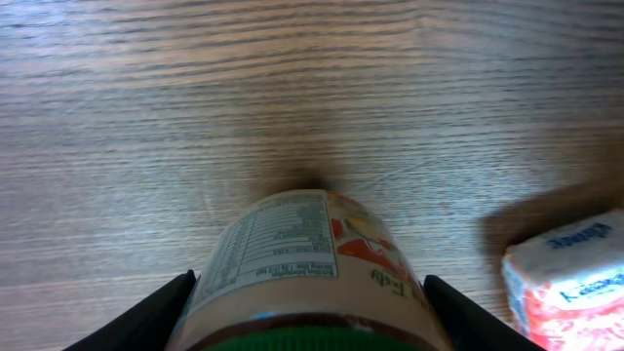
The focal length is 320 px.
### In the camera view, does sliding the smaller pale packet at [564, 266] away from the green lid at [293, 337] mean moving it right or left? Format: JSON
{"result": "right"}

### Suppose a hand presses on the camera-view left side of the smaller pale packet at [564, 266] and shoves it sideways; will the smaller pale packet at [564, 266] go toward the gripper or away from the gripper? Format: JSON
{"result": "away from the gripper"}

